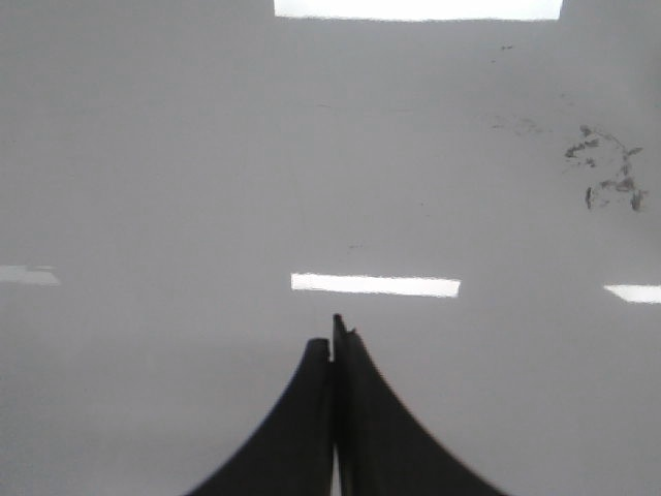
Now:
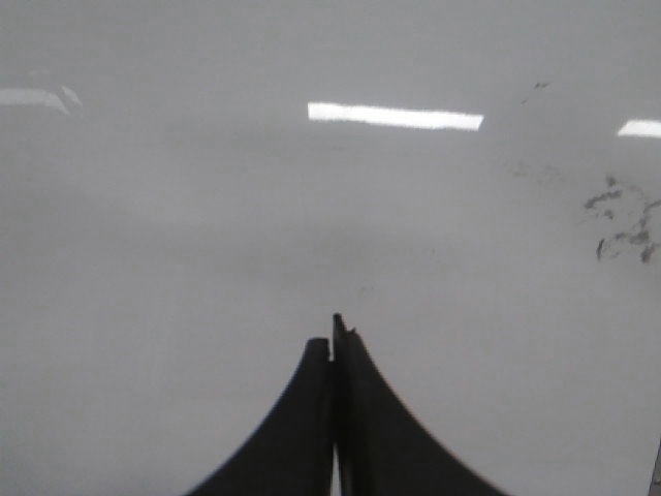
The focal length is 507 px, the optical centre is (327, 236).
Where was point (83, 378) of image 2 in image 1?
[27, 362]
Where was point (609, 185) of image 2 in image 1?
[585, 134]
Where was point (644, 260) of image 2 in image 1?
[635, 208]
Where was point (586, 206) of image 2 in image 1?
[566, 155]
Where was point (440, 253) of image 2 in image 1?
[427, 207]
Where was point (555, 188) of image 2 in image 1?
[533, 139]
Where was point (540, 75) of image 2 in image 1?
[505, 40]
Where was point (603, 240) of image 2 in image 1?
[590, 188]
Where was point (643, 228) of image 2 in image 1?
[627, 176]
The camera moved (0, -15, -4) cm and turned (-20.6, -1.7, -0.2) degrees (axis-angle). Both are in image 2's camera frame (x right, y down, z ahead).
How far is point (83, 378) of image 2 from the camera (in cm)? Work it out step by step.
In image 1: (27, 362)
Lens distortion: small
With the camera's turn undone = (27, 362) rotated by (20.6, 1.7, 0.2) degrees = (53, 175)
Shift in y = 175 - 378 = -203 px
Pixels from centre = 175 - 236 = -61 px
Depth = (focal length × move down - pixels from centre × move ahead) / shift = (507 × (-15) - (-61) × (-4)) / (-203) = (-7605 - 244) / (-203) = -7849 / (-203) = 38.7 cm
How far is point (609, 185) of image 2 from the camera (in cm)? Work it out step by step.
In image 1: (585, 134)
Lens distortion: small
With the camera's turn undone = (585, 134) rotated by (20.6, 1.7, 0.2) degrees = (648, -83)
Shift in y = -83 - 185 = -268 px
Pixels from centre = -83 - 236 = -319 px
Depth = (focal length × move down - pixels from centre × move ahead) / shift = (507 × (-15) - (-319) × (-4)) / (-268) = (-7605 - 1276) / (-268) = -8881 / (-268) = 33.1 cm
